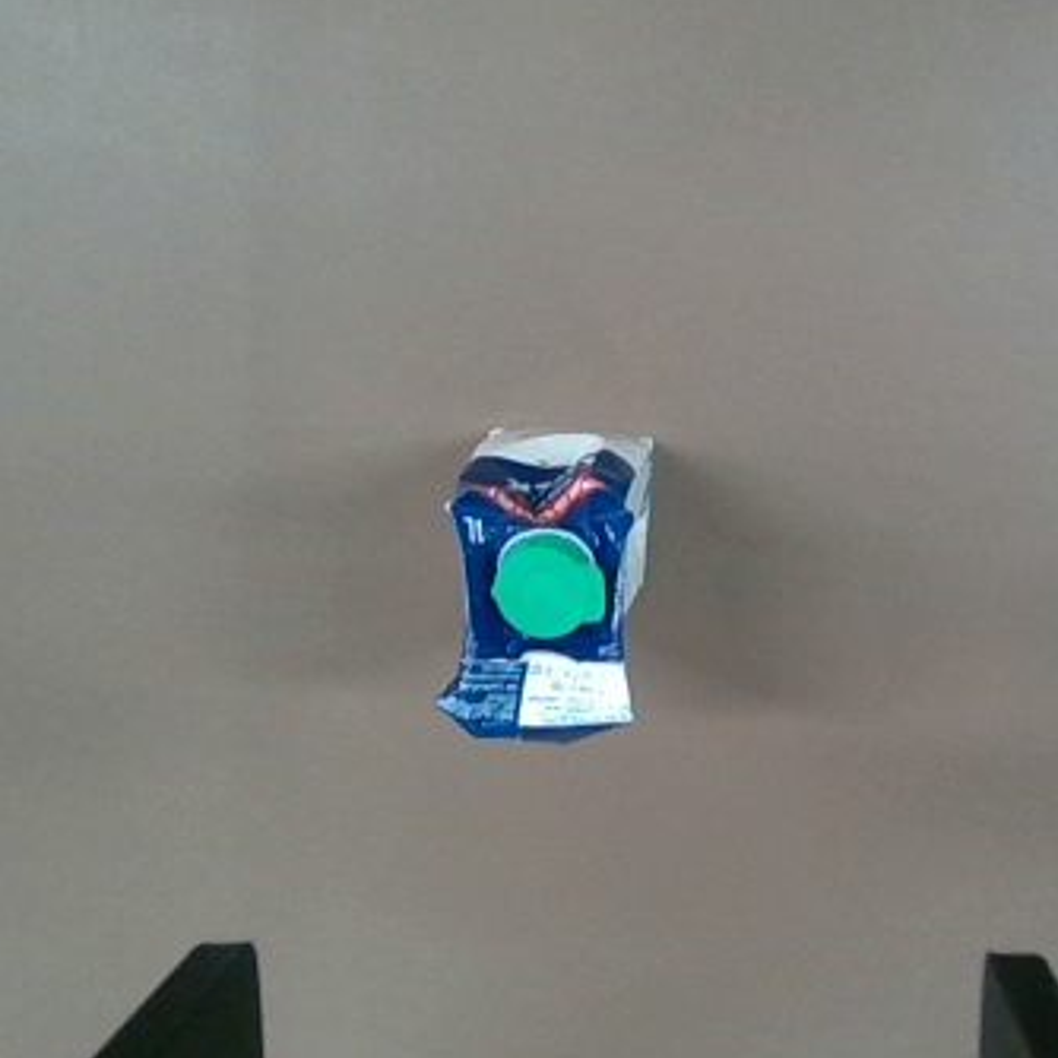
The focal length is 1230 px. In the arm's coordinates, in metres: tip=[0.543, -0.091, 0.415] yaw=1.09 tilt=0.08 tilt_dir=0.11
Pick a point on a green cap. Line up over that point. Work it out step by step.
Green cap: pixel (549, 593)
Spot straight below the gripper: (642, 508)
Offset right in the picture ≈ -0.028 m
Offset up in the picture ≈ 0.002 m
Picture right, in the arm's axes = (cos(yaw), sin(yaw)) = (cos(1.09), sin(1.09)) = (0.462, 0.887)
Picture up, in the arm's axes = (-sin(yaw), cos(yaw)) = (-0.887, 0.462)
Move = offset right × picture right + offset up × picture up = -0.028 × (0.462, 0.887) + 0.002 × (-0.887, 0.462) = (-0.015, -0.024) m
Target = tip + move = (0.543, -0.091) + (-0.015, -0.024) = (0.528, -0.115) m
Length of the move = √((-0.015)² + (-0.024)²) = 0.028 m
Lined up already (within 0.02 m)? 0.028 ≥ 0.02, so no
